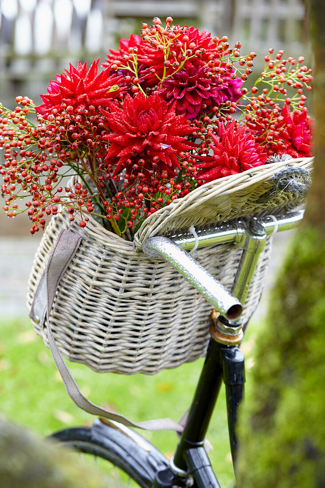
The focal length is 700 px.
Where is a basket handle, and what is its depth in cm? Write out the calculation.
Location: (44, 312)
Edge pixels: (47, 263), (126, 425)
Apparent size = √((126 − 47)² + (425 − 263)²) = 180 px
True size ≈ 24.9 cm
Depth = focal length × true size ÷ apparent size = 700 × 24.9 ÷ 180 = 96.8 cm
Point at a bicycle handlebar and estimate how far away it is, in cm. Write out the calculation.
Location: (211, 238)
Edge pixels: (150, 257), (302, 218)
Apparent size = √((302 − 150)² + (257 − 218)²) = 157 px
True size ≈ 19.4 cm
Depth = focal length × true size ÷ apparent size = 700 × 19.4 ÷ 157 = 86.5 cm
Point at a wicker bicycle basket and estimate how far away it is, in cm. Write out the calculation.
Location: (148, 291)
Edge pixels: (46, 343), (310, 167)
Apparent size = √((310 − 46)² + (343 − 167)²) = 317 px
True size ≈ 43.4 cm
Depth = focal length × true size ÷ apparent size = 700 × 43.4 ÷ 317 = 95.8 cm
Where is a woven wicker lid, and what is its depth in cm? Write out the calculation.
Location: (225, 200)
Edge pixels: (135, 237), (311, 167)
Apparent size = √((311 − 135)² + (237 − 167)²) = 189 px
True size ≈ 23.5 cm
Depth = focal length × true size ÷ apparent size = 700 × 23.5 ÷ 189 = 87.0 cm
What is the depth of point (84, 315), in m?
0.97
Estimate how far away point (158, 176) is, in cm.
90.0
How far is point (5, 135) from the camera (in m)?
0.92
